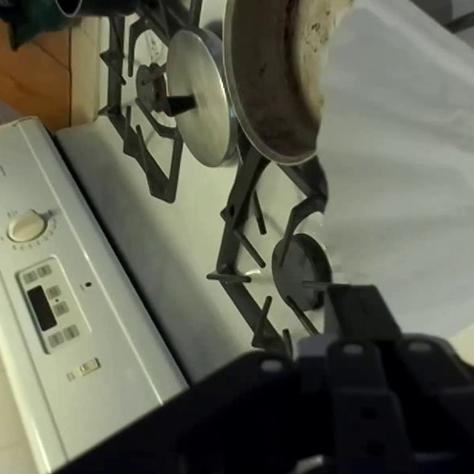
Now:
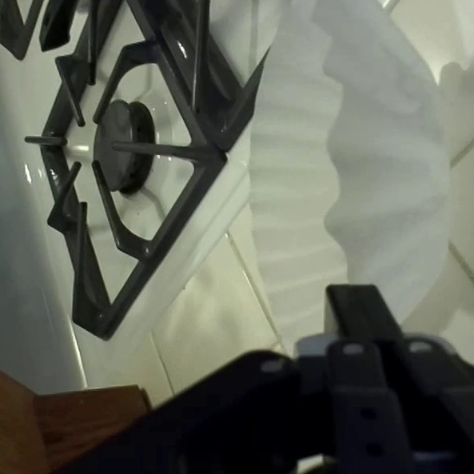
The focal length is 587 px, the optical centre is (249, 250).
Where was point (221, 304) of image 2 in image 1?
hidden
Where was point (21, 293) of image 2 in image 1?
hidden
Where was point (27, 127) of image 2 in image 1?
[203, 266]
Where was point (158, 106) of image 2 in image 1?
[329, 242]
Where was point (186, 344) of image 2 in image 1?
hidden
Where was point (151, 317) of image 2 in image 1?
hidden
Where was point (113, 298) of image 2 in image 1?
hidden
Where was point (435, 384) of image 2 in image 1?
on the gripper
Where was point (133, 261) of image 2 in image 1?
hidden
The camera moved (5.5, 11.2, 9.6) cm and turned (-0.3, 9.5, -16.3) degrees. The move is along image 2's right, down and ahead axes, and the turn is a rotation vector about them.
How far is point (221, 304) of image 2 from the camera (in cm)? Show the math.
In image 1: hidden, so can't triangulate
Depth by eye: about 36.6 cm
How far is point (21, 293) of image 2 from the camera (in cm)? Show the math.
In image 1: hidden, so can't triangulate
Depth by eye: about 57.8 cm
